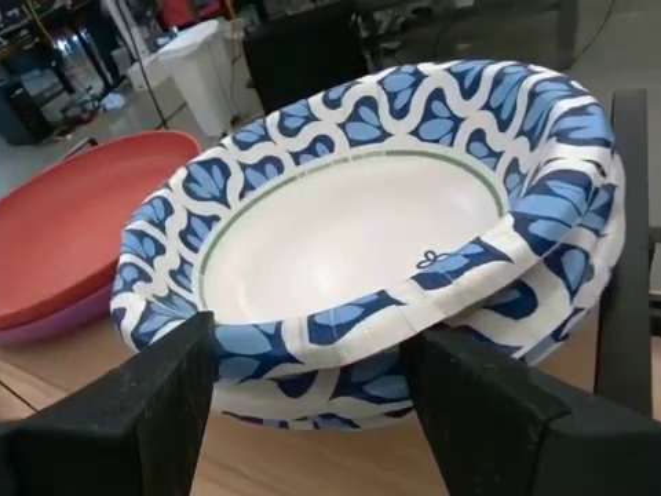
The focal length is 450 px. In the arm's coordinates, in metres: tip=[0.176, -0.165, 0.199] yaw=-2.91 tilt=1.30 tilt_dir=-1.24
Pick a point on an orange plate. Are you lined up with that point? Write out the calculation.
Orange plate: pixel (30, 259)
Going straight down, the gripper lands at: (313, 327)
Gap right in the picture ~ -0.216 m
Gap up in the picture ~ 0.178 m
Picture right, in the arm's axes = (cos(yaw), sin(yaw)) = (cos(-2.91), sin(-2.91)) = (-0.973, -0.230)
Picture up, in the arm's axes = (-sin(yaw), cos(yaw)) = (0.230, -0.973)
Move = gap right * picture right + gap up * picture up = -0.216 * (-0.973, -0.230) + 0.178 * (0.230, -0.973) = (0.251, -0.124) m
Target = tip + move = (0.176, -0.165) + (0.251, -0.124) = (0.427, -0.289) m
Length of the move = sqrt(0.251**2 + (-0.124)**2) = 0.280 m
Lined up (within 0.02 m)? 0.280 >= 0.02, so no
